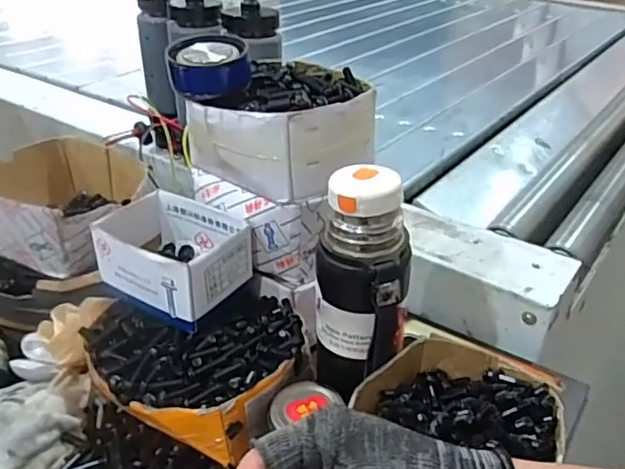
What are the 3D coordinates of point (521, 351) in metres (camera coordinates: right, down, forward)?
(0.222, 0.124, 0.601)

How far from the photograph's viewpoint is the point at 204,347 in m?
0.49

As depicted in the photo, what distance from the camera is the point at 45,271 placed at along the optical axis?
60.2cm

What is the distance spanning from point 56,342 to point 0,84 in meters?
0.81

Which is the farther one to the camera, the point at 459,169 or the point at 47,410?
the point at 459,169

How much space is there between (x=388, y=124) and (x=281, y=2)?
1238 mm

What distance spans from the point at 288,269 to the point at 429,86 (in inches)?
29.66

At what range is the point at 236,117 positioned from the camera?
0.48m

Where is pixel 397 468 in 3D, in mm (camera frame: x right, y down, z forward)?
(41, 112, 273)

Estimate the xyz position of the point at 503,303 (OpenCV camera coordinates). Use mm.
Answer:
(199, 72, 593)

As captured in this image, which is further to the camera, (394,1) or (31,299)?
(394,1)

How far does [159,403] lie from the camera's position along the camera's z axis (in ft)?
1.49

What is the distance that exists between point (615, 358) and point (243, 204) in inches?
54.60

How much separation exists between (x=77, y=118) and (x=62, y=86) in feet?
0.60

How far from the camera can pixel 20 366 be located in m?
0.57

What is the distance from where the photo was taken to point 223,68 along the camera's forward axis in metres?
0.50

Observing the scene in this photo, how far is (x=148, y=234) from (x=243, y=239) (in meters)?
0.11

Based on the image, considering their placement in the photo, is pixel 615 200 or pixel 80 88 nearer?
pixel 615 200

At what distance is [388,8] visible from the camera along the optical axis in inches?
74.72

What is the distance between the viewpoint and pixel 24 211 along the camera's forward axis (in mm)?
571

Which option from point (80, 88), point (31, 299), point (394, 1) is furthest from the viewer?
point (394, 1)

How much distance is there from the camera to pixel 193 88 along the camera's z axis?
50.4 cm

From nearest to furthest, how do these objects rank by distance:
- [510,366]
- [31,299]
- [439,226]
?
[510,366], [31,299], [439,226]
